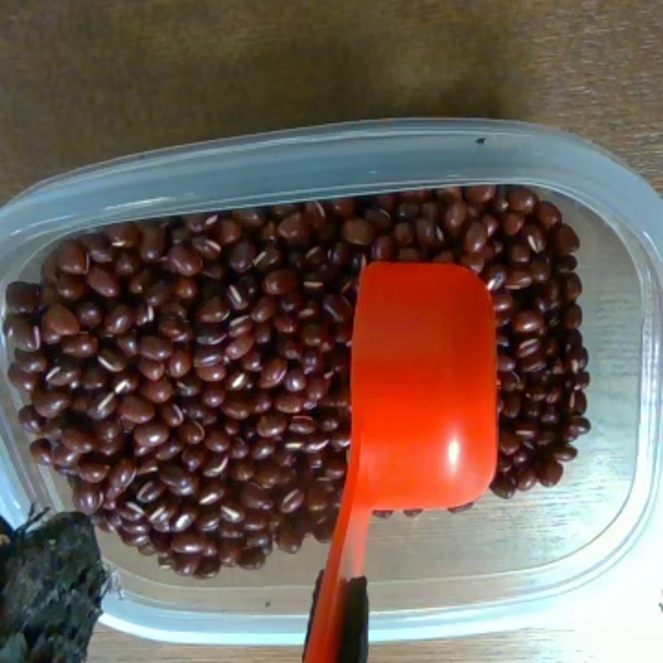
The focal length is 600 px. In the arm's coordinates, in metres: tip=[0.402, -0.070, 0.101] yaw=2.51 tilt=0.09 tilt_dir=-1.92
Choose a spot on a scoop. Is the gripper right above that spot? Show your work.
Scoop: at (424, 325)
Where the gripper would land: (396, 449)
Gap right in the picture ≈ 0.006 m
Gap up in the picture ≈ 0.024 m
Picture right, in the arm's axes = (cos(yaw), sin(yaw)) = (cos(2.51), sin(2.51)) = (-0.807, 0.590)
Picture up, in the arm's axes = (-sin(yaw), cos(yaw)) = (-0.590, -0.807)
Move = gap right · picture right + gap up · picture up = 0.006 · (-0.807, 0.590) + 0.024 · (-0.590, -0.807) = (-0.019, -0.016) m
New position = tip + move = (0.402, -0.070) + (-0.019, -0.016) = (0.383, -0.086) m
Length of the move = √((-0.019)² + (-0.016)²) = 0.025 m
Lined up (within 0.02 m)? 0.025 ≥ 0.02, so no
